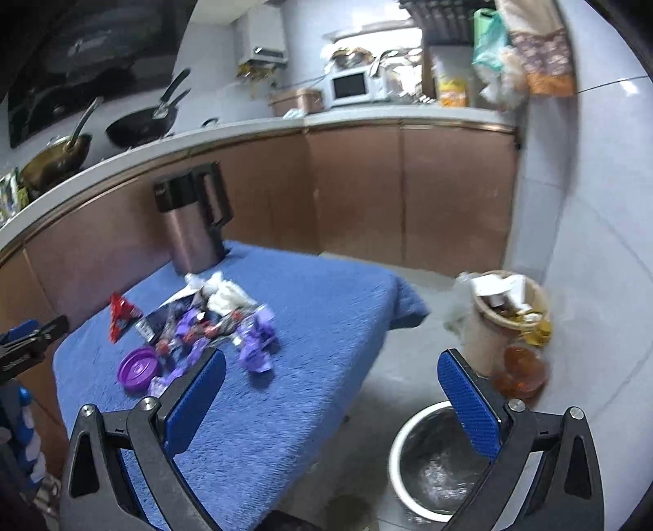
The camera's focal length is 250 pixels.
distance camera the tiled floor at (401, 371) 31 in
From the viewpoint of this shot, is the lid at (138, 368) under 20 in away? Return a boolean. true
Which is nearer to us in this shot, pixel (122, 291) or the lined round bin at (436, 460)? the lined round bin at (436, 460)
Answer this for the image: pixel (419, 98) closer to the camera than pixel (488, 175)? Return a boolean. false
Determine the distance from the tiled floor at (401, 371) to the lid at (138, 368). 29 in
